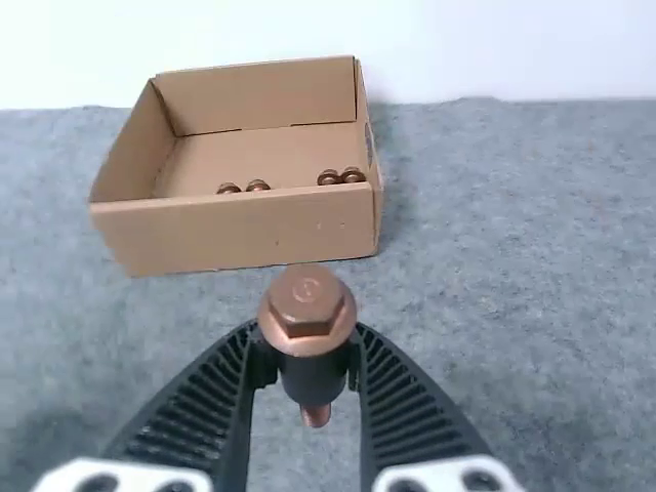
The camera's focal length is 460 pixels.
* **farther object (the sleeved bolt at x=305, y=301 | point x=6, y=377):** Point x=6, y=377.
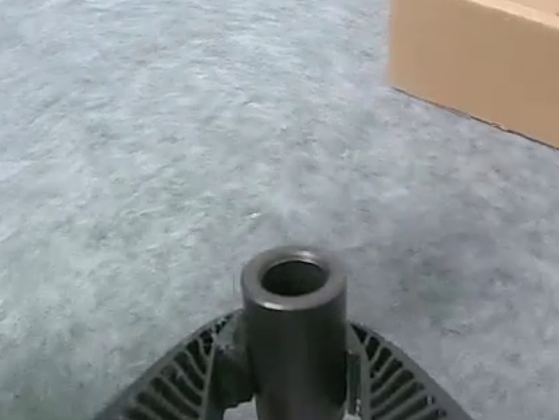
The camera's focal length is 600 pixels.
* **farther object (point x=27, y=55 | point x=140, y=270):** Point x=27, y=55.
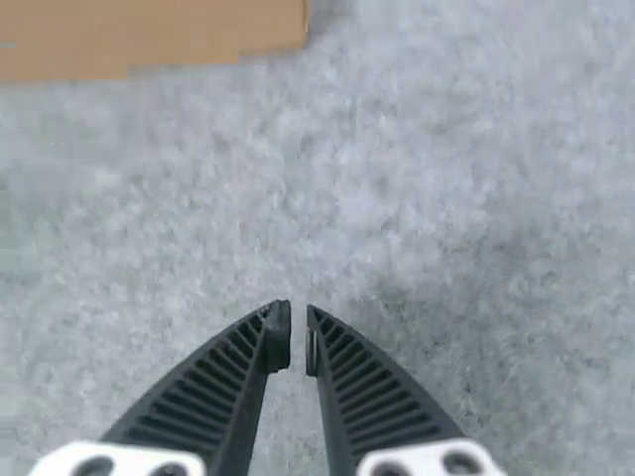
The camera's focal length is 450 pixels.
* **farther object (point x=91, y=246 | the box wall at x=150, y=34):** The box wall at x=150, y=34.
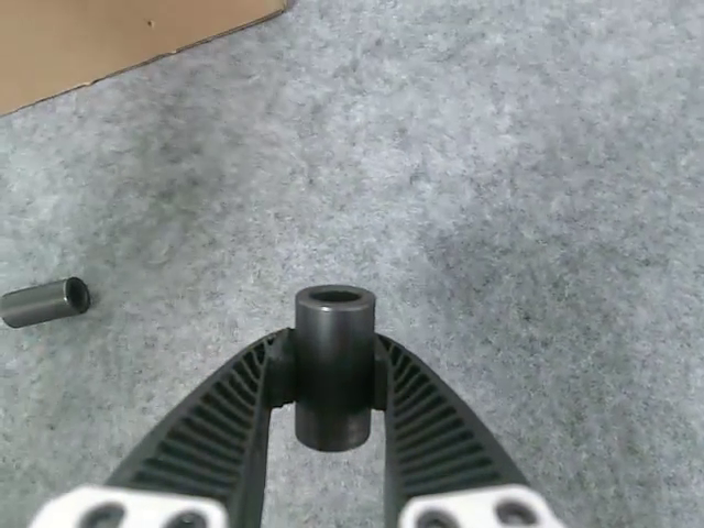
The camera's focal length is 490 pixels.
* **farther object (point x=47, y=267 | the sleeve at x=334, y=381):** Point x=47, y=267.
